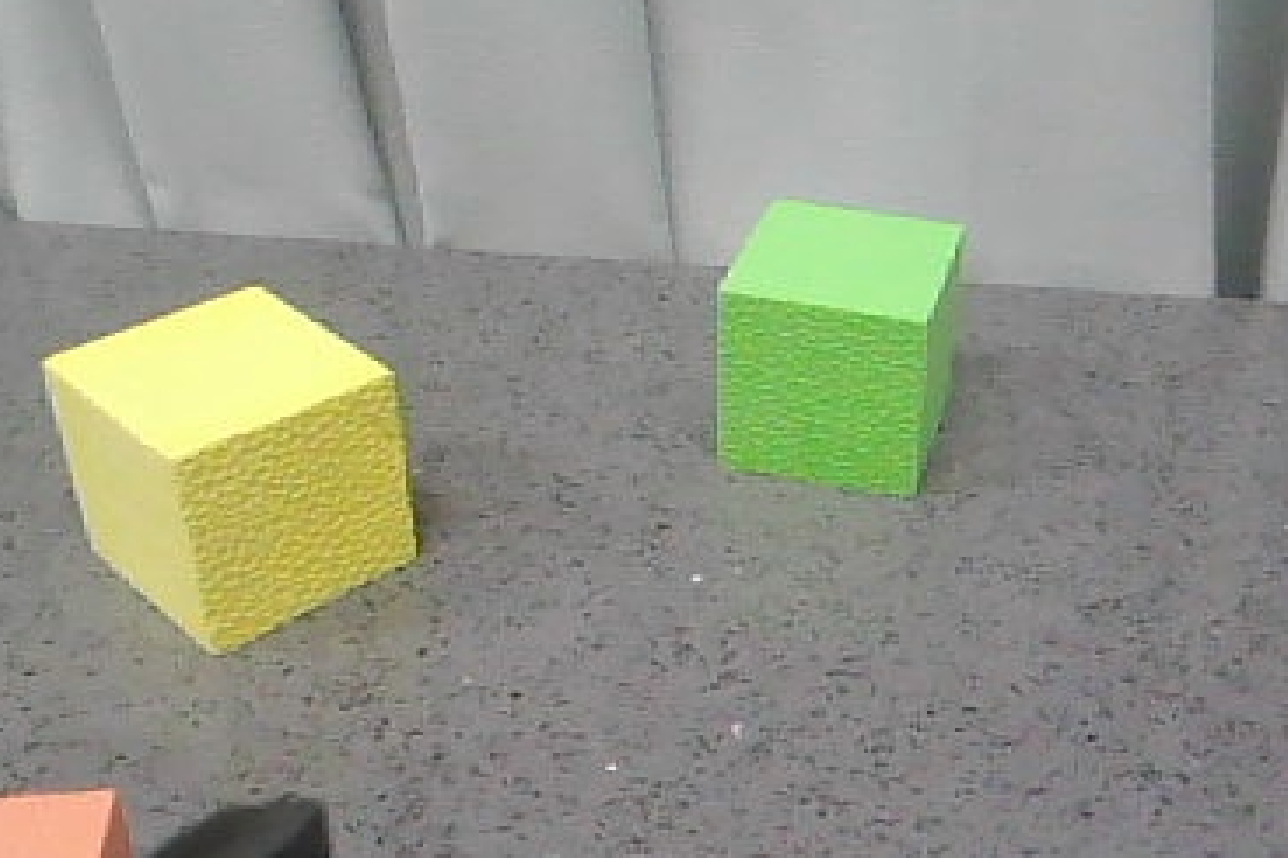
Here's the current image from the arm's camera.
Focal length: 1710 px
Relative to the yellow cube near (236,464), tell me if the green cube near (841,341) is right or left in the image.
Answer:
right
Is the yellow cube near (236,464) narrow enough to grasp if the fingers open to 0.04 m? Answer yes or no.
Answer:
no
